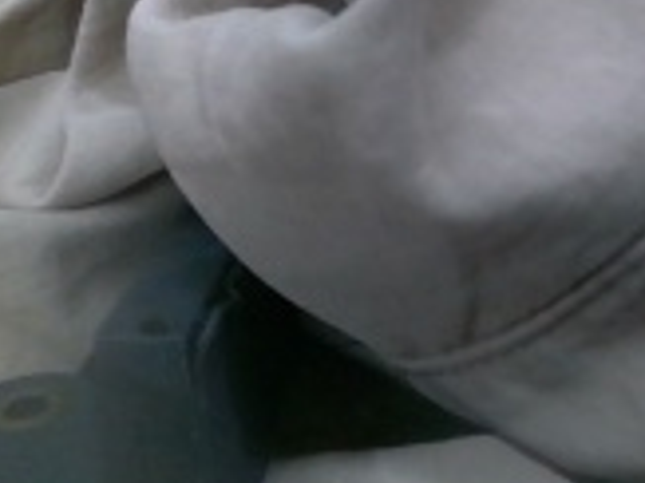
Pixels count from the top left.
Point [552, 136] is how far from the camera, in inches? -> About 2.6 in.
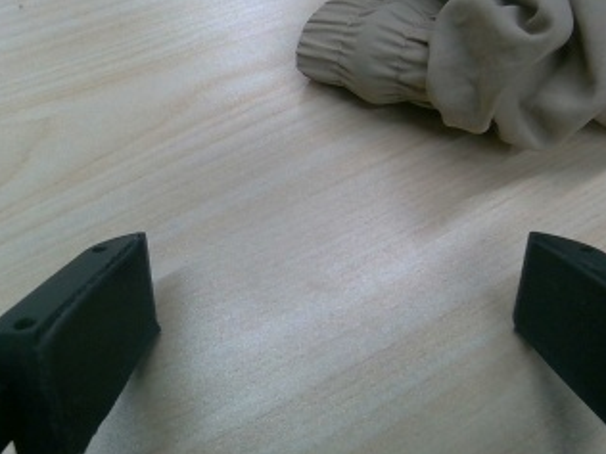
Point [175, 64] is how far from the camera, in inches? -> About 5.6 in.
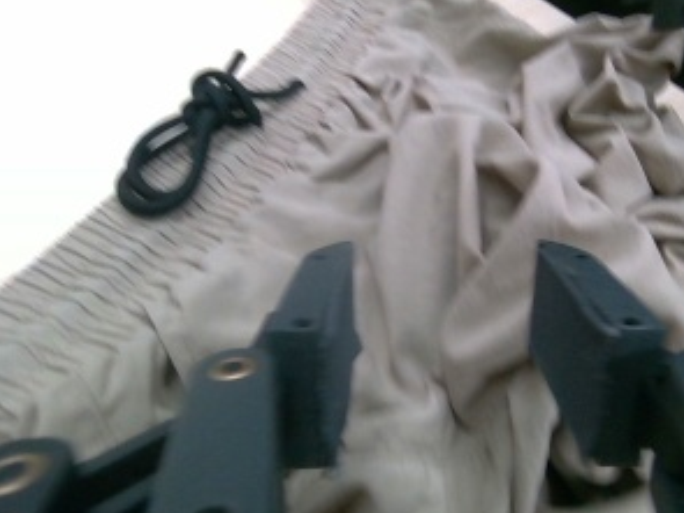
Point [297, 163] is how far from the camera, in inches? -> About 9.6 in.
